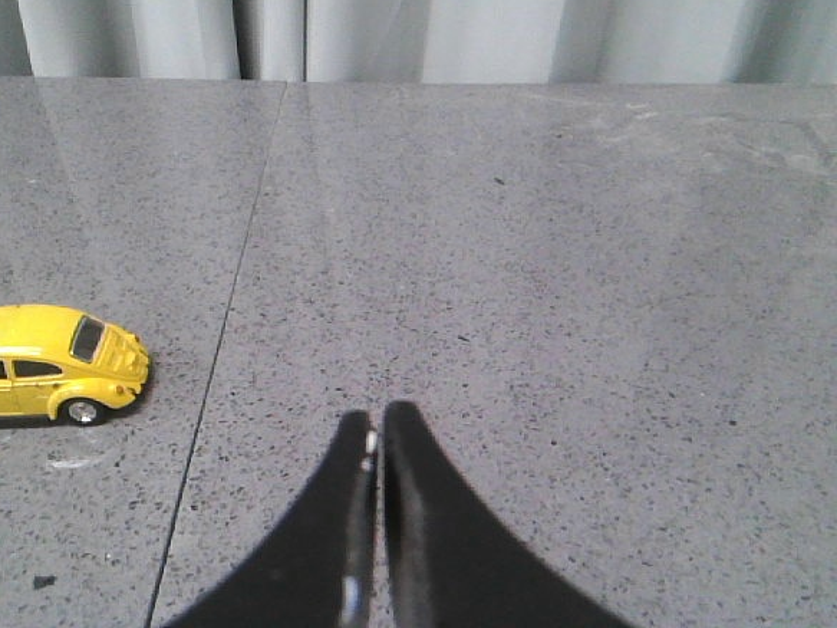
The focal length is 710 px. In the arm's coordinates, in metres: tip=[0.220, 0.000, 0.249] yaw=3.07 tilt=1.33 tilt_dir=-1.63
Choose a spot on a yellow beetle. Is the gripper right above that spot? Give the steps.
Yellow beetle: at (50, 361)
Spot straight below the gripper: below the picture
Error right in the picture: about -0.143 m
Error up in the picture: about 0.144 m
Picture right, in the arm's axes = (cos(yaw), sin(yaw)) = (cos(3.07), sin(3.07)) = (-0.997, 0.072)
Picture up, in the arm's axes = (-sin(yaw), cos(yaw)) = (-0.072, -0.997)
Move = error right * picture right + error up * picture up = -0.143 * (-0.997, 0.072) + 0.144 * (-0.072, -0.997) = (0.132, -0.154) m
New position = tip + move = (0.220, 0.000) + (0.132, -0.154) = (0.352, -0.154) m
Distance to move = sqrt(0.132^2 + (-0.154)^2) = 0.203 m
Lined up (within 0.02 m)? 0.203 >= 0.02, so no
